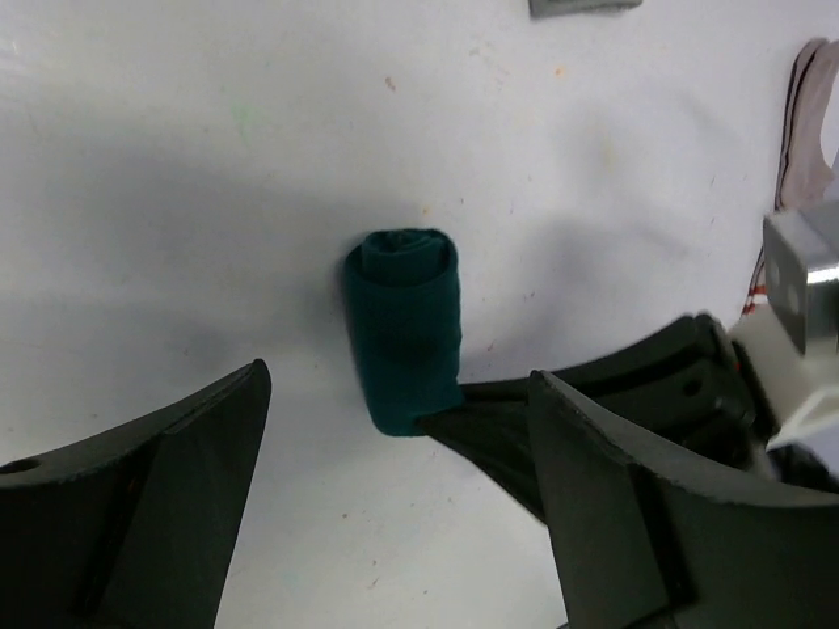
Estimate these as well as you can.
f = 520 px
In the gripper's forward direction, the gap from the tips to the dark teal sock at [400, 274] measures 6 centimeters.
